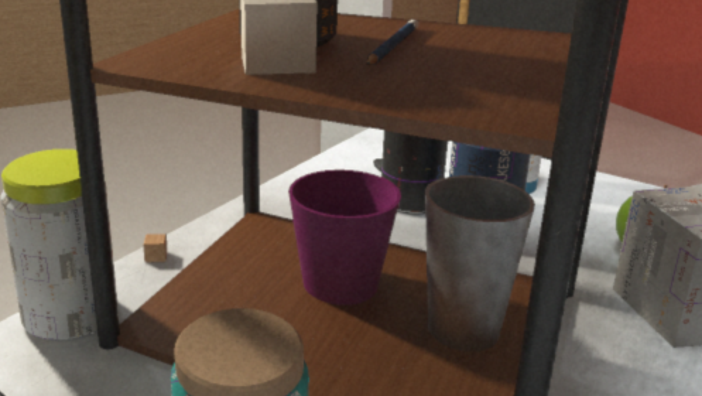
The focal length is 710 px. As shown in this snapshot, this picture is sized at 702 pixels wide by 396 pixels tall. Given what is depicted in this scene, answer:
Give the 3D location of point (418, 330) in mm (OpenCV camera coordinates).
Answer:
(50, 101, 575)

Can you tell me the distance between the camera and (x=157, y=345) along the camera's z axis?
0.533 metres

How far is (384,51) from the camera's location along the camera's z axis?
1.582 ft

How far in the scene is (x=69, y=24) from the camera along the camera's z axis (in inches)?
16.78

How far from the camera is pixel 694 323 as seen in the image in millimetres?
586

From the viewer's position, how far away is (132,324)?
55.4cm

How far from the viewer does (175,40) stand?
52.1 centimetres

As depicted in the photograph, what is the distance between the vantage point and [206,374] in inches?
14.53

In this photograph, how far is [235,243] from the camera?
676mm

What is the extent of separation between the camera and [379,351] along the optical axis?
54.8 cm
